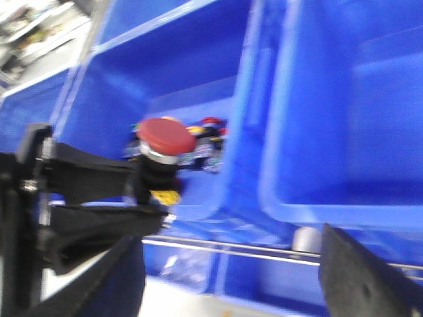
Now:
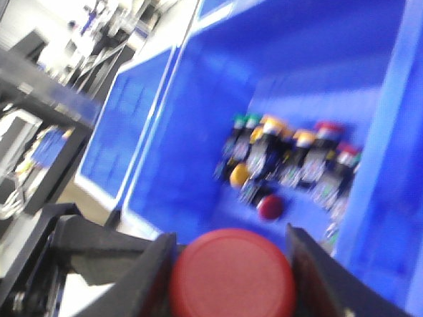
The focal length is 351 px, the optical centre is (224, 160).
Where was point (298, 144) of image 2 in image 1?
[192, 133]
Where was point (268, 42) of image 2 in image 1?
[160, 61]
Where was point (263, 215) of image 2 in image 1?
hidden
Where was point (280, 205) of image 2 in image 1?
[179, 183]
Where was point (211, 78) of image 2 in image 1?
[111, 92]
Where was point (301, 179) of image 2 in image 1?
[195, 157]
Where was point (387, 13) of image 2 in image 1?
[242, 39]
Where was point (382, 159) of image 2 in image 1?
[245, 100]
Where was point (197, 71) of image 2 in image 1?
[99, 86]
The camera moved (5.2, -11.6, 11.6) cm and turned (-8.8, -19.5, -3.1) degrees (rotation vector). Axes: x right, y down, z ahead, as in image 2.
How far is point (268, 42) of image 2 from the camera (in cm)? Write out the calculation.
In image 1: (160, 61)
Lens distortion: small
With the camera's turn undone = (160, 61) rotated by (8.8, 19.5, 3.1) degrees = (288, -1)
Disparity in y = -1 - 42 = -43 px
Pixels from centre = -1 - 160 = -161 px
Depth = (focal length * move down - pixels from centre * move ahead) / disparity = (351 * (-11.6) - (-161) * 11.6) / (-43) = (-4071.6 - (-1867.6)) / (-43) = -2204 / (-43) = 51.3 cm
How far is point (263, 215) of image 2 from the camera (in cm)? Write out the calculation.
In image 1: hidden, so can't triangulate
Estimated depth ≈ 49.2 cm
